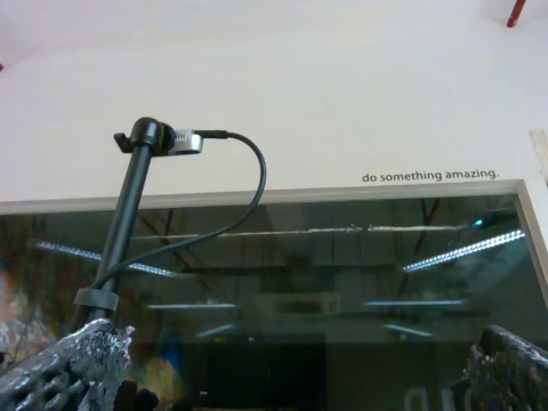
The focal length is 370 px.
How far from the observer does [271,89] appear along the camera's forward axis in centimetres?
149.6

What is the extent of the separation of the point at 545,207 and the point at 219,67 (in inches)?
52.36

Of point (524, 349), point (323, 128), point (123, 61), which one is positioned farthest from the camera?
point (123, 61)

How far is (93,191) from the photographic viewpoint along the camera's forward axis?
1422mm

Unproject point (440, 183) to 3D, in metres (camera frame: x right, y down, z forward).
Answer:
(0.553, -0.074, 1.193)

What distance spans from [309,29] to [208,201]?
0.906 metres

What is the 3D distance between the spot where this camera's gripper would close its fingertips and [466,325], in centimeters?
116.0

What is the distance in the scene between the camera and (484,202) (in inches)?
48.70

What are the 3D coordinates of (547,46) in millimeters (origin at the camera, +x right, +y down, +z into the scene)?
(1102, -642, 1399)

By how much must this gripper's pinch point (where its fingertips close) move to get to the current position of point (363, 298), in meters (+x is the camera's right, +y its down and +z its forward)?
(0.315, 0.298, 1.209)

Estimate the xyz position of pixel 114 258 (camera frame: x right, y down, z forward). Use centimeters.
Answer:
(-13.9, 4.7, 33.5)

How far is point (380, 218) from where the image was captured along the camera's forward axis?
1.351m

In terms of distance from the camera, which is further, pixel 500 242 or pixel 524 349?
pixel 500 242

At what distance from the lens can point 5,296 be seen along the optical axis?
173.7 centimetres

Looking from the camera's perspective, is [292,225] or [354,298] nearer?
[354,298]

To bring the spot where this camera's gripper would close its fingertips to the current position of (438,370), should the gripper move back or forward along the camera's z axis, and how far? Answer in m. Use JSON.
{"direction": "forward", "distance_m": 0.922}

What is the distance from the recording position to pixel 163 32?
176.8cm

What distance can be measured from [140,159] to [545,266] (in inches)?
45.43

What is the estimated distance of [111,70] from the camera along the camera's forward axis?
1.713 m

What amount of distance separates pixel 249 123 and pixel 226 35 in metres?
0.534

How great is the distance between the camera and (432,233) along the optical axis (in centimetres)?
126.0

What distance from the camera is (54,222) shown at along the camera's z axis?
5.282 ft

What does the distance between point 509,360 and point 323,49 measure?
64.72 inches

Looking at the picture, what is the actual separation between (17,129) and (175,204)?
0.838 metres

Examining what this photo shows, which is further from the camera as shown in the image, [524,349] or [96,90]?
[96,90]

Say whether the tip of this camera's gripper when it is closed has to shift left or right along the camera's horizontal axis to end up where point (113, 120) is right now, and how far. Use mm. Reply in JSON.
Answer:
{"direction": "left", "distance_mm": 663}

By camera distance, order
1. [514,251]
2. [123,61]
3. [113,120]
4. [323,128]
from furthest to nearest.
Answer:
1. [123,61]
2. [113,120]
3. [323,128]
4. [514,251]
